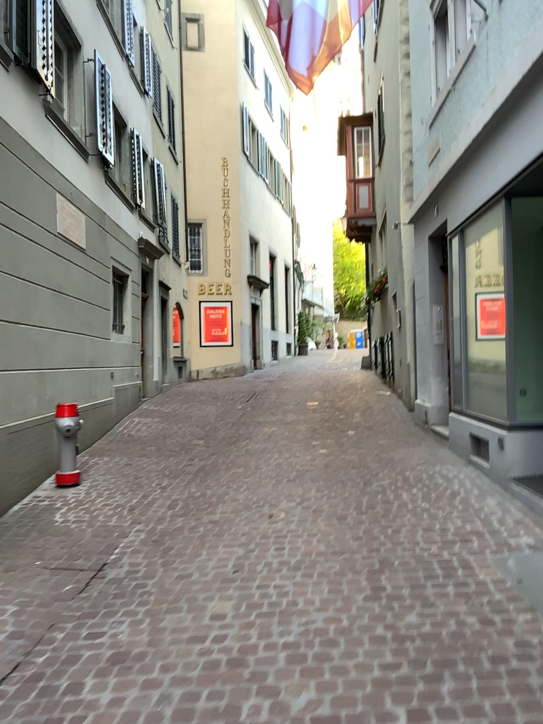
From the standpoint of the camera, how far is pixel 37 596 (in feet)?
10.9

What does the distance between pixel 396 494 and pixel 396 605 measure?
1858 millimetres

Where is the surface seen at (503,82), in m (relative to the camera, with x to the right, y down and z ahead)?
(1.61, -1.88, 4.13)

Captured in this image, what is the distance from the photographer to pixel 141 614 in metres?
3.03

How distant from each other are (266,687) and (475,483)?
3.13 metres

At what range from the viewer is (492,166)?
16.0ft

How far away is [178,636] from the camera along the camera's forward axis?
2.78 metres

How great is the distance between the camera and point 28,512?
472cm

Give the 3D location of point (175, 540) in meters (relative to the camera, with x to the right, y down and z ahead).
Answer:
(-0.64, 1.26, 4.03)

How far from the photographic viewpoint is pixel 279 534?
4.00 metres

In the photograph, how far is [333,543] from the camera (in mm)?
3764

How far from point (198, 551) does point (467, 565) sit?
163cm

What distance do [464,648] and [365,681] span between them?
47 centimetres

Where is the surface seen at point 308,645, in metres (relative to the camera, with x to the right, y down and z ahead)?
(0.16, 1.26, 2.60)

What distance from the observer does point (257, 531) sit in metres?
4.09

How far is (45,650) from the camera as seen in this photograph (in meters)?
2.77
